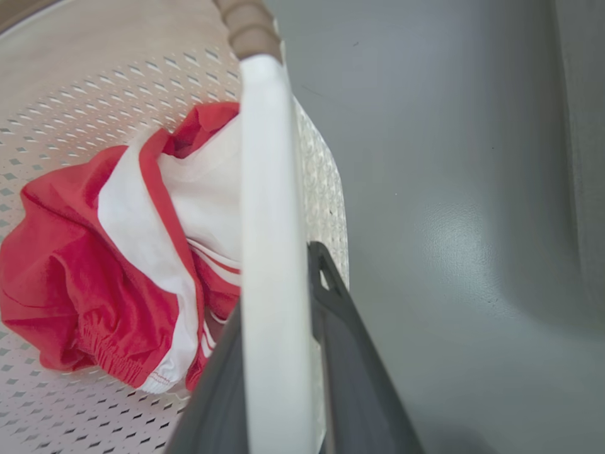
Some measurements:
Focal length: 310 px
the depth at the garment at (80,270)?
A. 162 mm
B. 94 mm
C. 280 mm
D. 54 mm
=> A. 162 mm
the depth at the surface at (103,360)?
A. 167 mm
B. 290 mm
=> A. 167 mm
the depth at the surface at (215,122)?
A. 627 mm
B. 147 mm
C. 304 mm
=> B. 147 mm
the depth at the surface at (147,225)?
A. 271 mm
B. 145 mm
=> B. 145 mm
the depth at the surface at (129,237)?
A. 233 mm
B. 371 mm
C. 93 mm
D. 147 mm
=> D. 147 mm
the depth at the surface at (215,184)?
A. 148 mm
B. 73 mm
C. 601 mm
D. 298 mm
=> A. 148 mm
